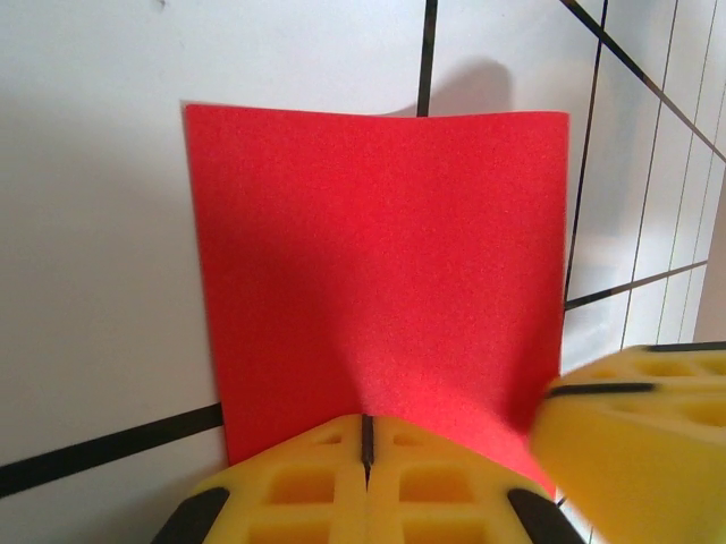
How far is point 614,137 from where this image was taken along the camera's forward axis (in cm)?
18.7

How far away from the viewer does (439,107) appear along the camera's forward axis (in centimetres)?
9.9

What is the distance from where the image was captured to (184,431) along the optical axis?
67 mm

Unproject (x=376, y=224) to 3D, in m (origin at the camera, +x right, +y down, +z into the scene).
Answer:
(0.003, -0.010, 0.087)

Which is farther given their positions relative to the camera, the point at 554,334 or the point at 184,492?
the point at 554,334

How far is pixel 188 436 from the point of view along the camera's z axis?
0.068 metres

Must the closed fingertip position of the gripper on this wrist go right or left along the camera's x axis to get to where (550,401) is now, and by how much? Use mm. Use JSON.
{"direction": "right", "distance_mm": 40}

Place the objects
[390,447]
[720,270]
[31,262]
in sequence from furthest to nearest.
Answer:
[720,270] > [390,447] > [31,262]

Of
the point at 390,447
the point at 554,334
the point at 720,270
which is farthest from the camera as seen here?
the point at 720,270

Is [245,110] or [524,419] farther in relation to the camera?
[524,419]

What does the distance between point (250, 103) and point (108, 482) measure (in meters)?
0.057

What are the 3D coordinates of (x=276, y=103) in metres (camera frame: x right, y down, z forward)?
(-0.013, -0.027, 0.070)

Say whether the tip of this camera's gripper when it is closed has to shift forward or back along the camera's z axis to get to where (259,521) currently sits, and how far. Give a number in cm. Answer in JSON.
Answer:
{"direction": "back", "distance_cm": 3.5}

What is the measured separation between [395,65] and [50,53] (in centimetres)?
5.8

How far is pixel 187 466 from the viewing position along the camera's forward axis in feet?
0.226

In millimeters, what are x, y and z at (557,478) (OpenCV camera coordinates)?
(42, 43, 94)

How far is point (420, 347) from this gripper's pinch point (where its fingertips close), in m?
0.022

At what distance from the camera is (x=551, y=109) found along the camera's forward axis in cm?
14.0

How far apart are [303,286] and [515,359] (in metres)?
0.064

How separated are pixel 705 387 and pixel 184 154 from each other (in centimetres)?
10.7

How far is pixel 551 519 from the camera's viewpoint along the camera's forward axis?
0.057 meters

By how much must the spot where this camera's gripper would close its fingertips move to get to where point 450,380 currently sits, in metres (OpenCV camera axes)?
(0.020, -0.010, 0.011)

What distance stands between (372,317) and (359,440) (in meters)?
0.024

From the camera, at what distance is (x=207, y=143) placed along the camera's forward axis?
6.3cm

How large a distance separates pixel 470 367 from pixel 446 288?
22mm

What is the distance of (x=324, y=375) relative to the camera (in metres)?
0.085
